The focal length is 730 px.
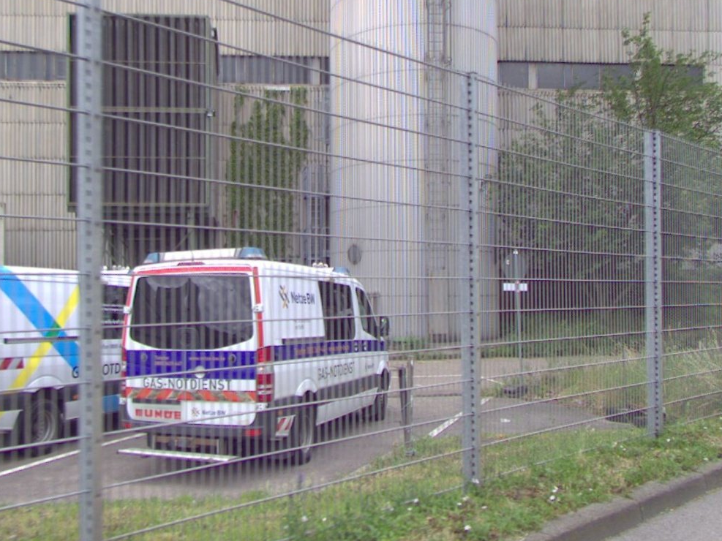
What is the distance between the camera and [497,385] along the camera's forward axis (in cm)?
1588

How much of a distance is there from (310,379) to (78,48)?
6406 mm

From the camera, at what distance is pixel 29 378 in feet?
28.2

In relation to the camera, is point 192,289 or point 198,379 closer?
point 192,289

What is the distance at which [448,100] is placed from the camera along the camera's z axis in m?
4.33

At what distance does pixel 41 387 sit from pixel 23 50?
7.94 metres

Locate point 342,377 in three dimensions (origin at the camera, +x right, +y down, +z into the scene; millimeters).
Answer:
(-278, 1418, 9986)

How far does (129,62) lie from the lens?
2.81 metres

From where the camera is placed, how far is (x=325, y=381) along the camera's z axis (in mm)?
9347

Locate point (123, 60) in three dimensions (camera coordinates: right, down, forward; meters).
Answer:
(-0.95, -0.81, 2.81)

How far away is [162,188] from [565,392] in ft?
47.4

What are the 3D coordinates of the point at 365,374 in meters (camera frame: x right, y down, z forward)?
(0.04, 1.51, 11.00)

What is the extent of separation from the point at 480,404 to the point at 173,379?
739 cm

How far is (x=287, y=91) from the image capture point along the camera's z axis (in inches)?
134

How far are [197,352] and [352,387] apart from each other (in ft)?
9.94

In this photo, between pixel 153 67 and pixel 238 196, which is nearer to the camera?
pixel 153 67

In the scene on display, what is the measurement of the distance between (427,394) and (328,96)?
12050 millimetres

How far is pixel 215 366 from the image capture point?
783 cm

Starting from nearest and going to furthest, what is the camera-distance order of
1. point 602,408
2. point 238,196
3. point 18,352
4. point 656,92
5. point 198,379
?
point 198,379, point 18,352, point 602,408, point 656,92, point 238,196

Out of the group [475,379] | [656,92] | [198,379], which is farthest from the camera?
[656,92]

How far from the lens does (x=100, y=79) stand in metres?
2.71

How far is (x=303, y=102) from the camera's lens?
350 centimetres

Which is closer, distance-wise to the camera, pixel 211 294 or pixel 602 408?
pixel 211 294
